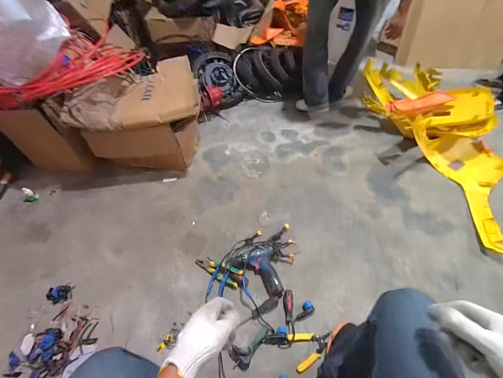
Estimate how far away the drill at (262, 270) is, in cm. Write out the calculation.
Edges: (263, 247), (278, 297)
Real size ~ 20.4 cm
Size in the image = sqrt((278 - 263)**2 + (297 - 247)**2) = 52 px
Focal length ~ 240 px
Distance from the camera = focal length * real size / size in the image = 240 * 20.4 / 52 = 94.2 cm
